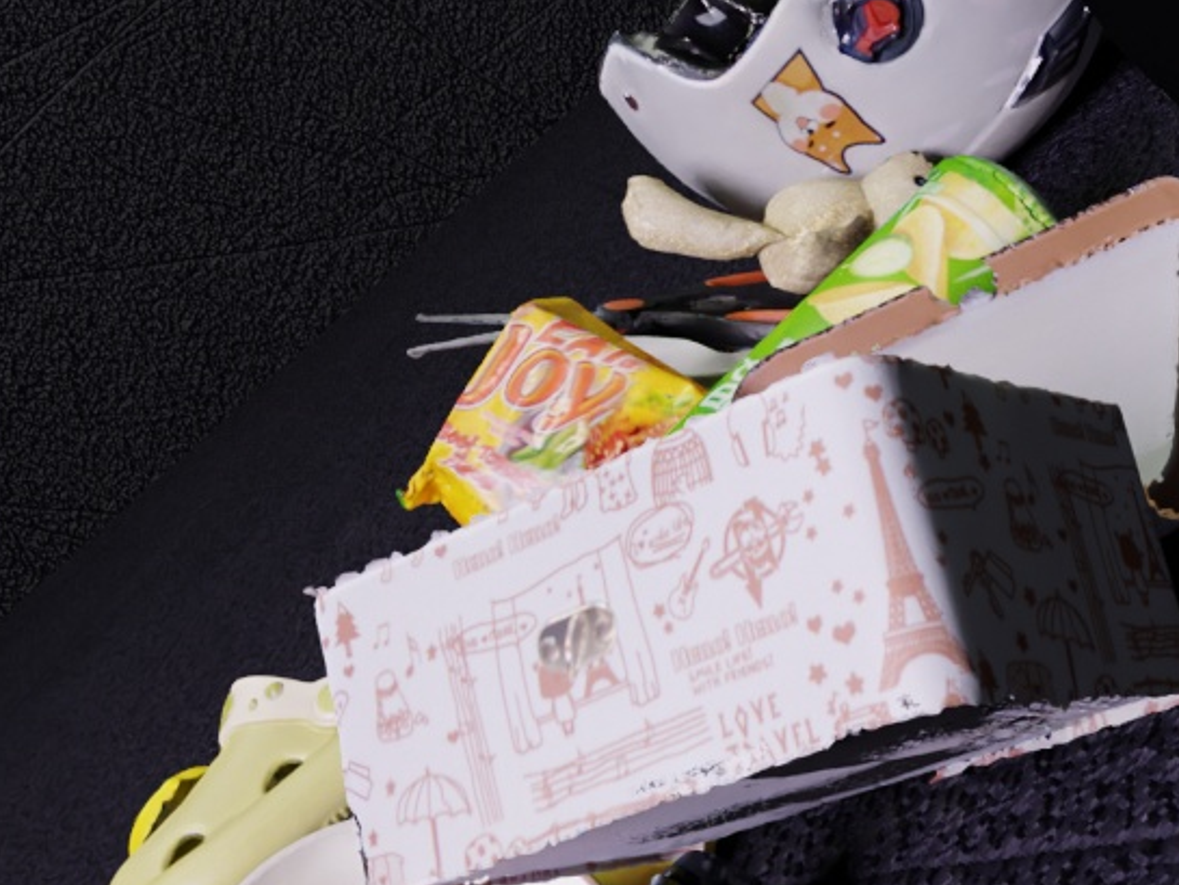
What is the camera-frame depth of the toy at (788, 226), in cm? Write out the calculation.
Opposite edges: (622, 201), (928, 175)
Real span across the line of sight ≈ 13.8 cm
Span in pixels = sqrt((928 - 622)^2 + (201 - 175)^2) = 307 px
Focal length ≈ 1990 px
Distance from the camera = focal length * real span / span in pixels = 1990 * 13.8 / 307 = 89.5 cm
